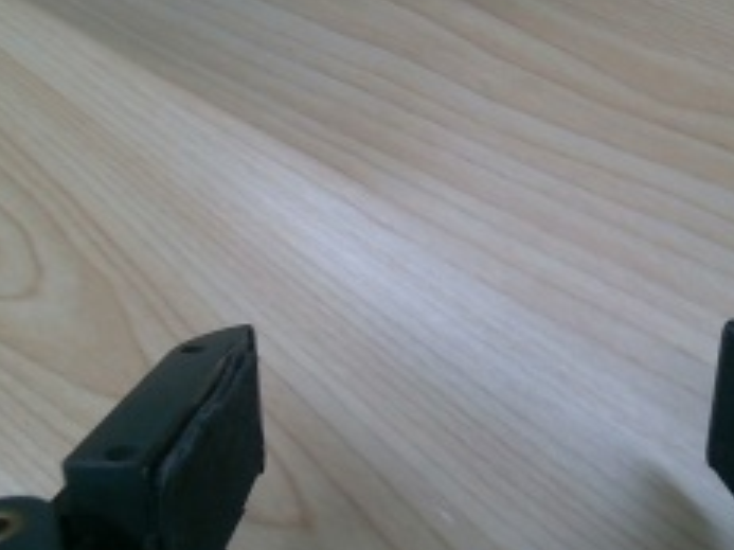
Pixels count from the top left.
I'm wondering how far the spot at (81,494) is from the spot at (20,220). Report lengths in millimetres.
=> 111 mm
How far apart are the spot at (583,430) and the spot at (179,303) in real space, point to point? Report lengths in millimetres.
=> 81 mm
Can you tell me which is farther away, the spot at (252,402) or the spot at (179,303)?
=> the spot at (179,303)
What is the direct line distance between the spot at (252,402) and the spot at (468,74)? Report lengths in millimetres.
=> 110 mm
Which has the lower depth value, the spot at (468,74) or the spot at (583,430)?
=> the spot at (583,430)
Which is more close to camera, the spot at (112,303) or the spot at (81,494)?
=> the spot at (81,494)
